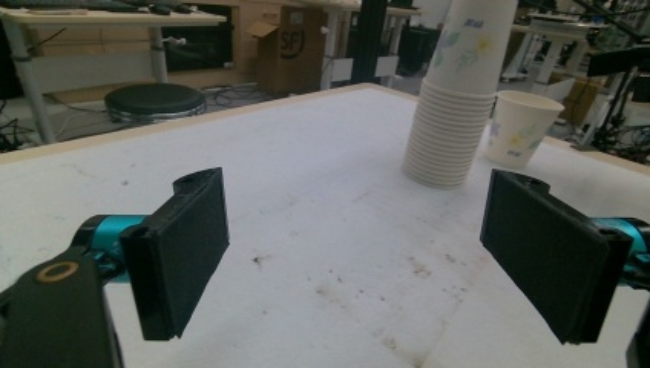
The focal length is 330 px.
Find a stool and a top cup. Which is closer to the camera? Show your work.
Stool: at (152, 103), depth ≈ 107.0 cm
Top cup: at (474, 36), depth ≈ 28.7 cm
Comparison: 28.7 < 107.0
Closer: top cup
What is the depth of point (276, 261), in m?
0.234
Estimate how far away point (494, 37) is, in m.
0.285
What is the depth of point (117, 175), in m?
0.308
